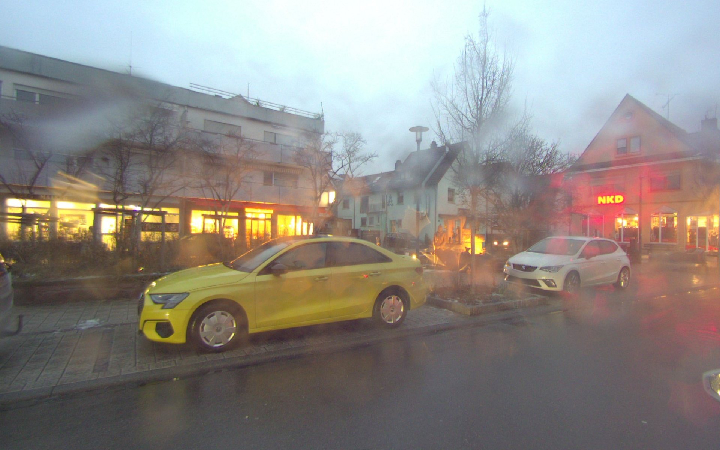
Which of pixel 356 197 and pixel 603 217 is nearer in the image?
pixel 603 217

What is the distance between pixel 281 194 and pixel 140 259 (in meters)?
17.3

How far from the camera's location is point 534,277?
9.27 m

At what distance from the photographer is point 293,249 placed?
5349mm

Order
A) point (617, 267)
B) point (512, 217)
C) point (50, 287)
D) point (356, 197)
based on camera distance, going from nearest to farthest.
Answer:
1. point (50, 287)
2. point (617, 267)
3. point (512, 217)
4. point (356, 197)

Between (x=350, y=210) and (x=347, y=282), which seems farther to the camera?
(x=350, y=210)

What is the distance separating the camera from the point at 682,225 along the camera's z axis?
28602 mm

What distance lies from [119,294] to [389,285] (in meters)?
5.87

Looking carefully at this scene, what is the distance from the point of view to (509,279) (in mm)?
9684

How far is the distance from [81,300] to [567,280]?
10.8 meters

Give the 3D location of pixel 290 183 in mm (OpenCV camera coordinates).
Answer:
(-5191, -3031, 26575)

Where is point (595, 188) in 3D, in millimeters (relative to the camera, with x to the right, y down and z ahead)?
(23987, -3876, 38114)

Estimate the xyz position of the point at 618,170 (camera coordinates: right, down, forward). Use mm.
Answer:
(22156, -4721, 31949)

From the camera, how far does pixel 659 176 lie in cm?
2979

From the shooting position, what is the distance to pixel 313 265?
5388mm

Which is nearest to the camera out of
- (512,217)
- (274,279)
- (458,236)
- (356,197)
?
(274,279)

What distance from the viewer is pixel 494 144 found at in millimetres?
8877

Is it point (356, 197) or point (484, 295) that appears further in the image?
point (356, 197)

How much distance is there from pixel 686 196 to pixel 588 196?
691 cm

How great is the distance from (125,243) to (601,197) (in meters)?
36.1

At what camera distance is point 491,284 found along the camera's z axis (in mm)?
8993

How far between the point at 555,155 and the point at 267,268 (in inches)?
650

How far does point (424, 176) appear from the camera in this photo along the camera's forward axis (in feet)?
122
